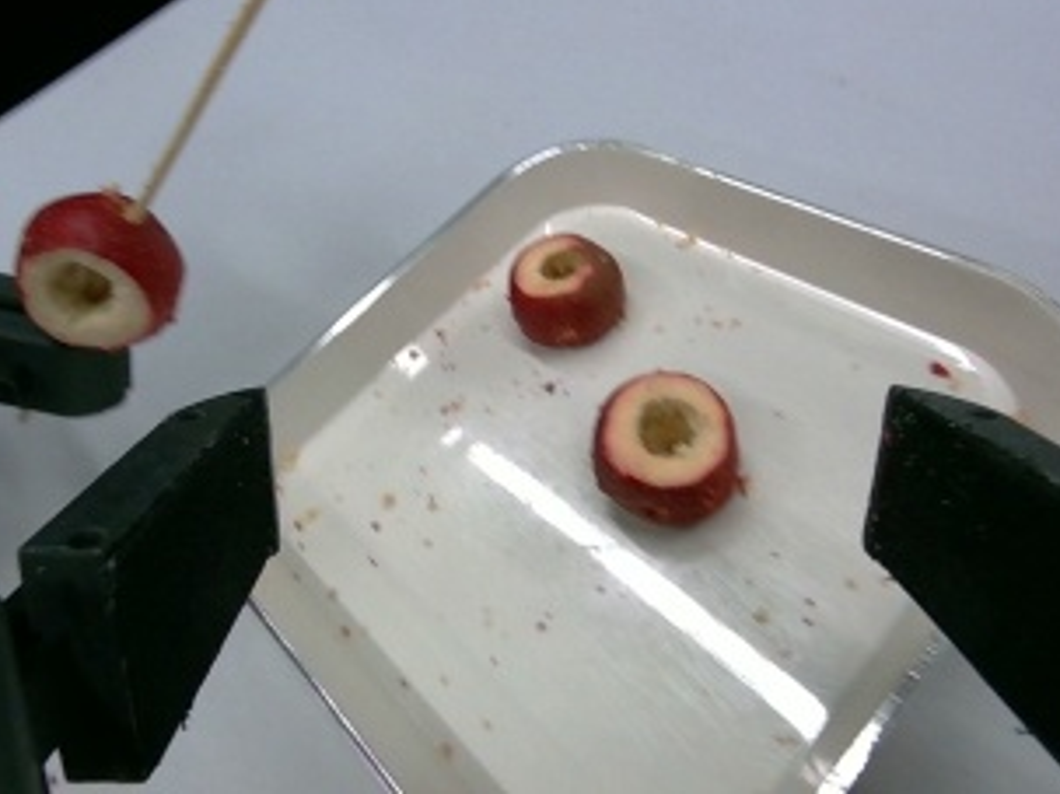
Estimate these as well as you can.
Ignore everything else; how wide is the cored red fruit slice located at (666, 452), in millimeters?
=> Looks like 27 mm.
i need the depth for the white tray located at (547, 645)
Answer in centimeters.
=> I'd estimate 15.2 cm.
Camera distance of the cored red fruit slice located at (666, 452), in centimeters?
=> Approximately 15.0 cm.
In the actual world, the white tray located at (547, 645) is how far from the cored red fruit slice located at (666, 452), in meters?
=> roughly 0.045 m
